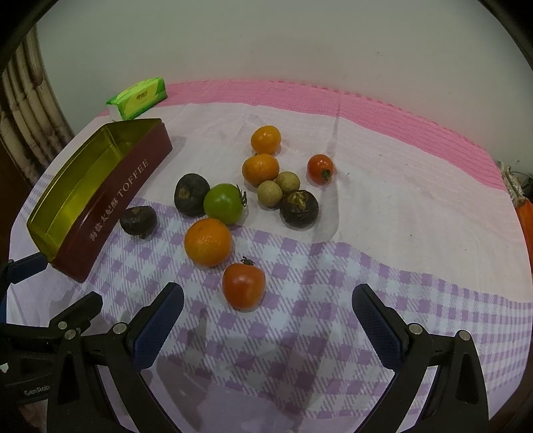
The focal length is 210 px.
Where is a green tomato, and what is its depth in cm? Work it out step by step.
Location: (225, 202)
Edges: (206, 194), (243, 210)
Size in pixels = sqrt((243 - 206)^2 + (210 - 194)^2) = 40 px
True size ≈ 3.6 cm
Distance from the camera = focal length * true size / size in pixels = 210 * 3.6 / 40 = 18.9 cm
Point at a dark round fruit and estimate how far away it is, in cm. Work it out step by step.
Location: (191, 188)
Edges: (187, 216), (195, 173)
Size in pixels = sqrt((195 - 187)^2 + (216 - 173)^2) = 44 px
True size ≈ 4.3 cm
Distance from the camera = focal length * true size / size in pixels = 210 * 4.3 / 44 = 20.5 cm
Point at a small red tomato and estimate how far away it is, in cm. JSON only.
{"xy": [320, 167], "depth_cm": 20.4}
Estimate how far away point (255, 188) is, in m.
0.22
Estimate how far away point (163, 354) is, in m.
0.13
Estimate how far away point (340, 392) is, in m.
0.11
